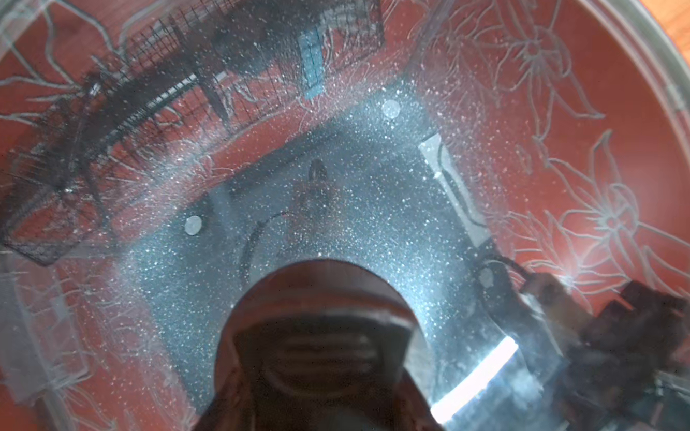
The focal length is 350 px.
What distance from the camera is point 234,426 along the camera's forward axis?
0.076 metres

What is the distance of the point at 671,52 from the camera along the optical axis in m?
0.124

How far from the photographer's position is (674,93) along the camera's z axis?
13.5 centimetres

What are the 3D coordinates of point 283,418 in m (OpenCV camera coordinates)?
(-0.014, 0.042, 0.081)

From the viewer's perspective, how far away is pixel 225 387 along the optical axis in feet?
0.276

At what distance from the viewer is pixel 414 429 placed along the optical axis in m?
0.075

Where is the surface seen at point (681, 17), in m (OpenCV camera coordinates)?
(0.202, -0.113, 0.219)

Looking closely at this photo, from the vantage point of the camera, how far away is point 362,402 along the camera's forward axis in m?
0.082

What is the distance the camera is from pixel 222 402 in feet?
0.267

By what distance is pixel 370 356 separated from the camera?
80 mm

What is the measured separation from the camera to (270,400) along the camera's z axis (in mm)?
81
